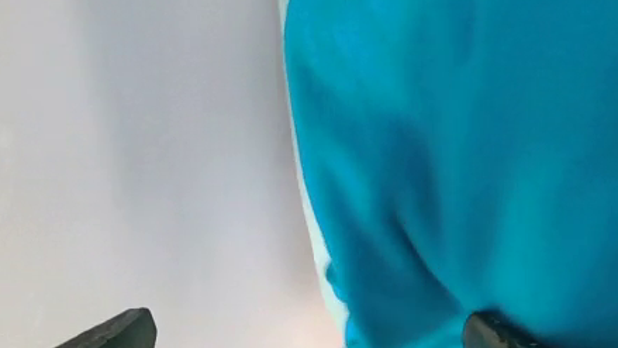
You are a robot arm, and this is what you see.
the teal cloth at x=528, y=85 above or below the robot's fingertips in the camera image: above
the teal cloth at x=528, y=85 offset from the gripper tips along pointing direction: 1.5 cm
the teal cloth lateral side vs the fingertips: right
